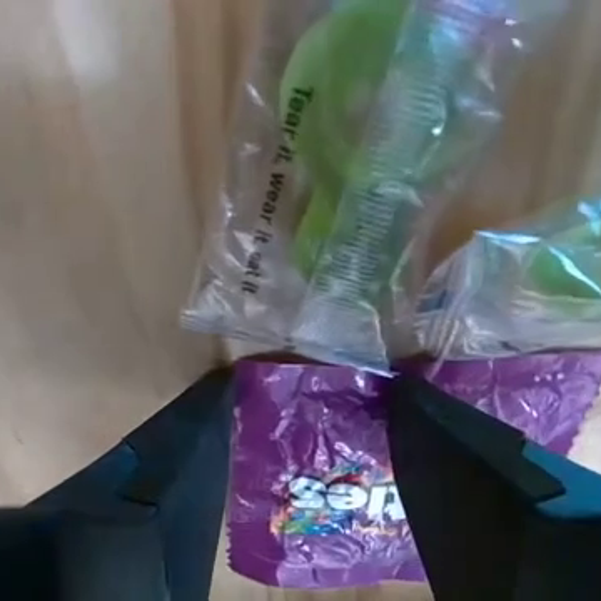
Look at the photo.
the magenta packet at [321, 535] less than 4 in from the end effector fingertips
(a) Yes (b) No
a

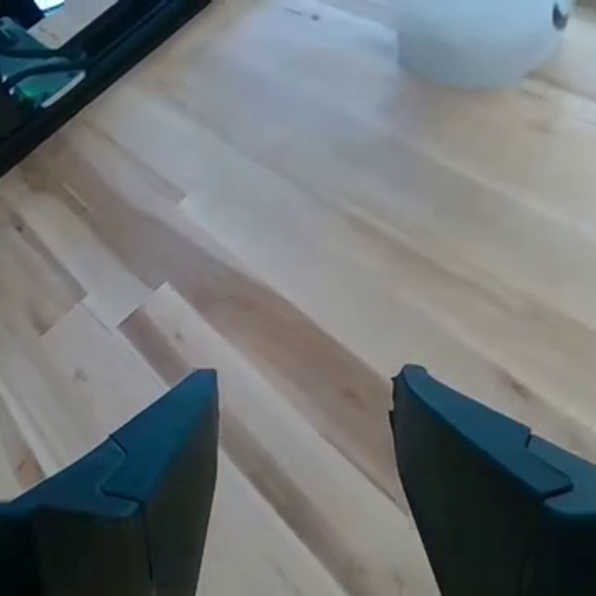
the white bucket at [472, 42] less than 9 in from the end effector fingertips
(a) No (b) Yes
a

